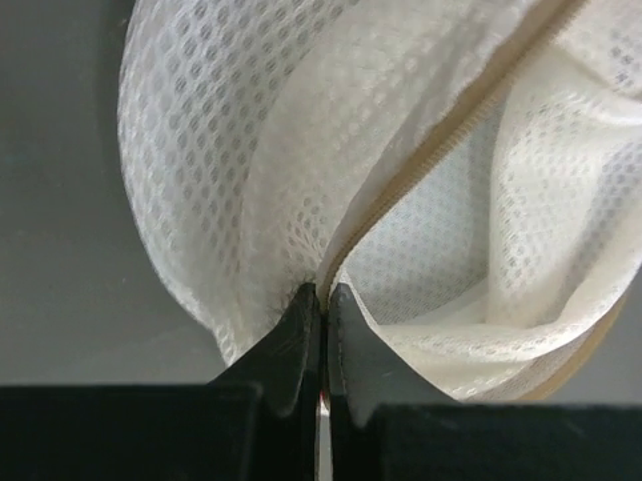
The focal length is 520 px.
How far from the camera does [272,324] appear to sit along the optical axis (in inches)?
5.87

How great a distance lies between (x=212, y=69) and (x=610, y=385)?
0.240 m

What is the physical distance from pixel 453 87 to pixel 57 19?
0.102 m

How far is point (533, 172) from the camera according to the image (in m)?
0.171

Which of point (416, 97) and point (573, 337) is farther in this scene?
point (573, 337)

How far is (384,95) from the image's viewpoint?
0.140 metres

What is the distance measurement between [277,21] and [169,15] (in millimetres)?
26

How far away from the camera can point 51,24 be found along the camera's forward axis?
0.379 ft

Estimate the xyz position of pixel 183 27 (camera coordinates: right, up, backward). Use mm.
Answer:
(-32, 50, -120)

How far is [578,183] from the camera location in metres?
0.179

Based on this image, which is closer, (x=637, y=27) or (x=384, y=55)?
(x=384, y=55)

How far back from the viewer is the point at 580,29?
0.160 m

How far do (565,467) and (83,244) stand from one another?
0.428 feet

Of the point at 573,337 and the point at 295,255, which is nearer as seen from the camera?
the point at 295,255

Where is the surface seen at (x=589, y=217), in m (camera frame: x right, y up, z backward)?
(0.096, 0.008, -0.184)

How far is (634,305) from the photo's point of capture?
0.238m

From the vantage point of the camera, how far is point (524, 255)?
0.179 metres
